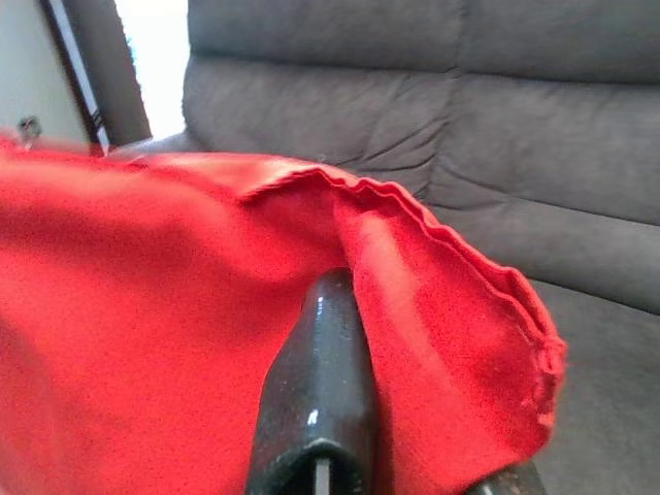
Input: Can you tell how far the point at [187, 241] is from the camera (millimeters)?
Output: It's roughly 102 mm from the lens.
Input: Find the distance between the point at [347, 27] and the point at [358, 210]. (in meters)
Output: About 0.802 m apart.
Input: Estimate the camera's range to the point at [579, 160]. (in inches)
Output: Estimated at 25.0 in.
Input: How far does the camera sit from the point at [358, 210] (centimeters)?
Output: Approximately 9.0 cm.
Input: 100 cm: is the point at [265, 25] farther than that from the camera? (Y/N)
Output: N.
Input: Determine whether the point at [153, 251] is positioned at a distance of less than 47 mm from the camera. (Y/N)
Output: N.
